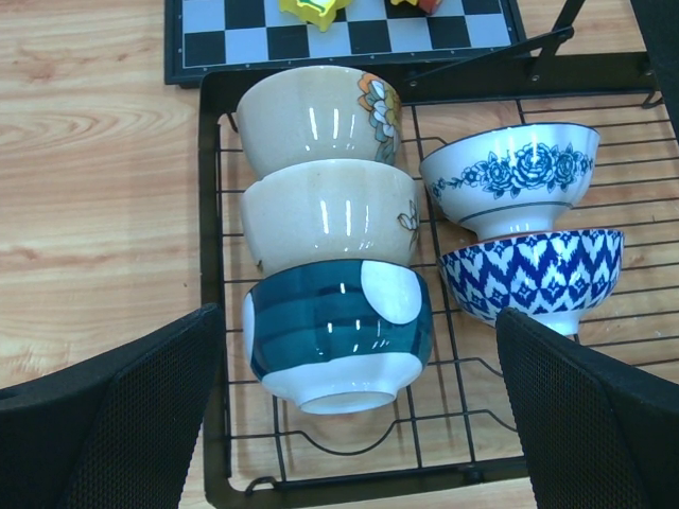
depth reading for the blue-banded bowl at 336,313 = 22.9cm
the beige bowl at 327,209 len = 10.4cm
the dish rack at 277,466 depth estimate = 31.7cm
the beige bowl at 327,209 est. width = 5.3cm
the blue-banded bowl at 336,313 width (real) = 10.2cm
